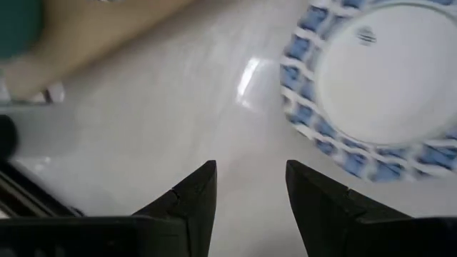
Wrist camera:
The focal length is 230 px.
Query: Which way to the patterned bowl at 386,78 from the tool tip, left or right?
Result: Right.
Query: What's the camera depth reading for the patterned bowl at 386,78 in cm? Round it.
Result: 21 cm.
Query: How much up-down offset separates the patterned bowl at 386,78 from the TCP's approach line in the tool frame in cm? Round it.
Result: Up: 3 cm.
